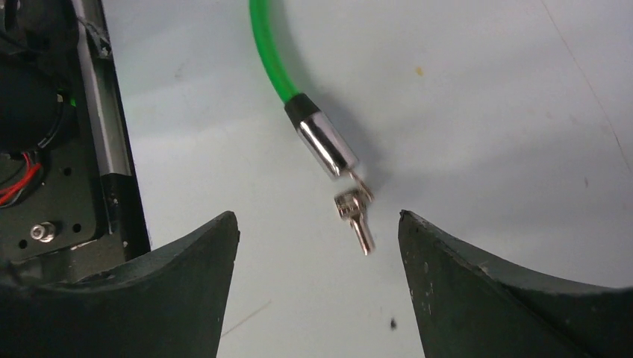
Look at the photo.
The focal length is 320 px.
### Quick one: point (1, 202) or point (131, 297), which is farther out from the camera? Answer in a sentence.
That's point (1, 202).

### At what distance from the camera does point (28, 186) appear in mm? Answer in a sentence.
It's roughly 221 mm from the lens.

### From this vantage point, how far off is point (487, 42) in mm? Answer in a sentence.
It's about 213 mm away.

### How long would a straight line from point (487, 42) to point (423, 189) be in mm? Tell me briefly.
About 108 mm.

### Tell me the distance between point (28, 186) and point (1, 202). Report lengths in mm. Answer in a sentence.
I'd say 18 mm.

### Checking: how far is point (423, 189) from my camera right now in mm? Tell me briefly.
205 mm or so.

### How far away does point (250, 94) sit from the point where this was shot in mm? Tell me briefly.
225 mm, roughly.

